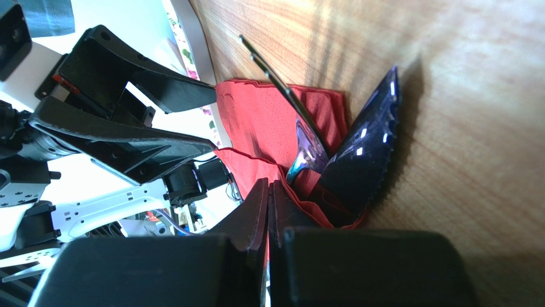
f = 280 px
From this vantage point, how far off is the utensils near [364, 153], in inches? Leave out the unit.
2.5
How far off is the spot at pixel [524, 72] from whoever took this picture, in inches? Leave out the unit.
1.2
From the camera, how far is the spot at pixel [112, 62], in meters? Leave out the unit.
0.242
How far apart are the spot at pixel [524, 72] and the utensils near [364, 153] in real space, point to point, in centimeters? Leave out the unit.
3.5
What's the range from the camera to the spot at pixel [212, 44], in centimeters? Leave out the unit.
23.3
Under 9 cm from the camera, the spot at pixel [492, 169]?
yes
